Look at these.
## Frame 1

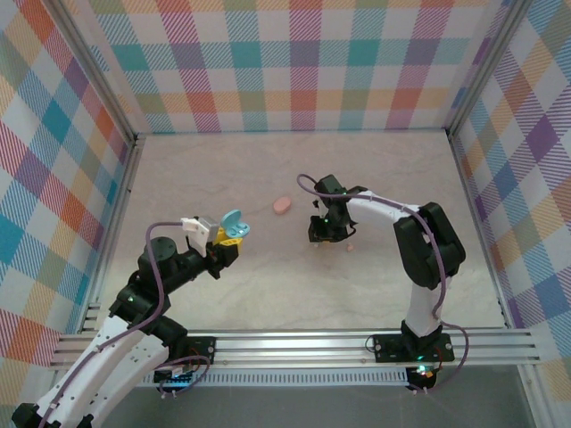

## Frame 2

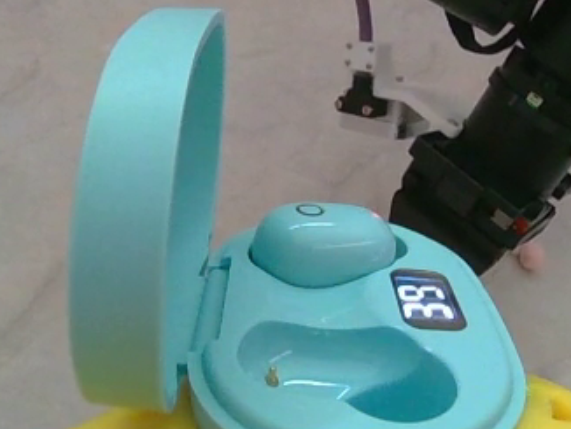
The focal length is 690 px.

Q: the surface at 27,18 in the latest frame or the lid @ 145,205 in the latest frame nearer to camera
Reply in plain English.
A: The lid @ 145,205 in the latest frame is closer.
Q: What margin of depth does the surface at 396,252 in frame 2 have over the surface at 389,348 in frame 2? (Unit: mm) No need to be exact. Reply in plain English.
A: Estimated 22 millimeters.
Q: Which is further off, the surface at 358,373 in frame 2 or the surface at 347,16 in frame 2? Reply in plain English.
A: The surface at 347,16 in frame 2 sits farther back.
